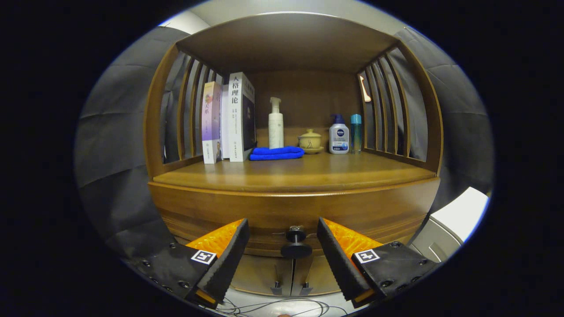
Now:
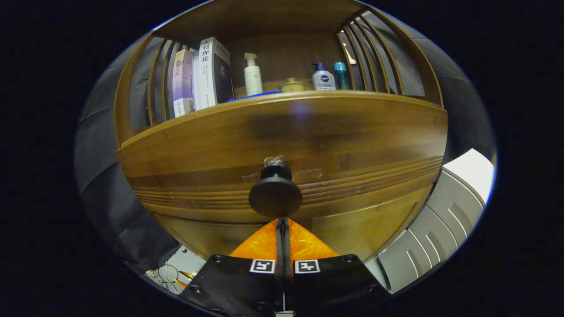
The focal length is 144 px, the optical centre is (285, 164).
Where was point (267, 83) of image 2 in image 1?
[287, 130]
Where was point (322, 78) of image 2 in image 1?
[338, 132]
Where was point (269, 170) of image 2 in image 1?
[292, 233]
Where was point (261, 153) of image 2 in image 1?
[287, 222]
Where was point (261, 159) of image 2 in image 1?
[287, 226]
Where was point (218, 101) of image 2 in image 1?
[244, 149]
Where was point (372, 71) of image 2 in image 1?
[385, 124]
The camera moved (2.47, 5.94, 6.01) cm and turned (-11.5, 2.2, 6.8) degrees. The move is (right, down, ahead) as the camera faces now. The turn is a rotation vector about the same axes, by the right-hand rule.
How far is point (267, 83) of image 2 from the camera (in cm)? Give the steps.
Same point in image 1: (287, 130)
Lens distortion: too large to triangulate
Estimated depth ≈ 38.7 cm
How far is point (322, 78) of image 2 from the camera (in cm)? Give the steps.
Same point in image 1: (338, 132)
Lens distortion: too large to triangulate
Estimated depth ≈ 30.9 cm
